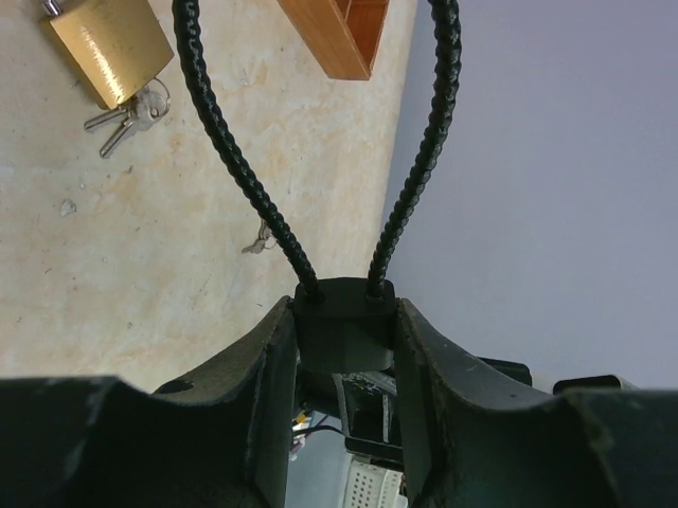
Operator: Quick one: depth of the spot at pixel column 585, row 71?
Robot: ~66.2 cm
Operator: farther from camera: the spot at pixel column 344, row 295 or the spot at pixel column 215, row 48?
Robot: the spot at pixel column 215, row 48
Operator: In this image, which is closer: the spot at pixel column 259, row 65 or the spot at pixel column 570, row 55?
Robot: the spot at pixel column 259, row 65
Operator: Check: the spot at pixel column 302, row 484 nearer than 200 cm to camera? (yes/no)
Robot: yes
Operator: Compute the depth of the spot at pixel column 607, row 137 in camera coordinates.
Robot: ~65.9 cm
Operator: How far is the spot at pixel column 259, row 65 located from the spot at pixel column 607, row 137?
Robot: ~59.0 cm
